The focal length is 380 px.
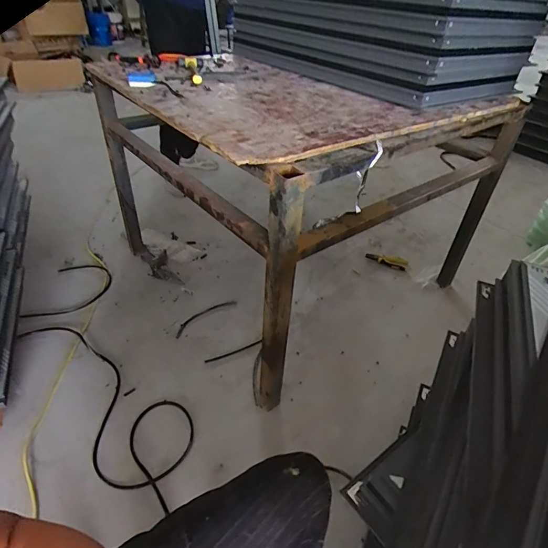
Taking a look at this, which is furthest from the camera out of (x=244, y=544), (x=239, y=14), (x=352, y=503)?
(x=239, y=14)

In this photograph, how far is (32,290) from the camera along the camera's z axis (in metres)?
1.341

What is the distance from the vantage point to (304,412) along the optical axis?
1.132 m

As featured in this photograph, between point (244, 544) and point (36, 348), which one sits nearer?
point (244, 544)

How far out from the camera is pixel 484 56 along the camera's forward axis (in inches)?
39.10

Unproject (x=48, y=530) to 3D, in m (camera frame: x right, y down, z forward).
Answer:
(-0.185, 0.209, 0.310)

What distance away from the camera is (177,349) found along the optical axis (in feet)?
4.110

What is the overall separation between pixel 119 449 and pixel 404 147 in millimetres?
1020

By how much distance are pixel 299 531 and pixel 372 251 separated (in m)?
1.384

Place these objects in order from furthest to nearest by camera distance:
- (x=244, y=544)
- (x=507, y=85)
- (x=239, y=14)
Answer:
(x=239, y=14), (x=507, y=85), (x=244, y=544)

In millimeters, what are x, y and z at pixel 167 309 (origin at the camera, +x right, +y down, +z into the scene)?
(-387, 130, 1377)

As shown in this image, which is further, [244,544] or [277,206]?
[277,206]

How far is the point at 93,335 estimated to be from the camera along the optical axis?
125.8 centimetres

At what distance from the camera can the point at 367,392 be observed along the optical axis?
1208 mm

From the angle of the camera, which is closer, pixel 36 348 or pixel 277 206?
pixel 277 206

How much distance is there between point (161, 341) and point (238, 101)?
799 millimetres

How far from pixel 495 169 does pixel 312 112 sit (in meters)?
0.703

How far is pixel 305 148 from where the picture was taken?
2.356ft

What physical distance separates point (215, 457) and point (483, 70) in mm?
1263

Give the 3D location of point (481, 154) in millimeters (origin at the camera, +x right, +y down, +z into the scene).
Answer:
(701, -405, 1283)

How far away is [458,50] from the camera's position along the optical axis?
2.997 feet

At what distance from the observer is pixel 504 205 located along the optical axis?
222.8 cm

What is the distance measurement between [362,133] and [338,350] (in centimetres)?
74.3
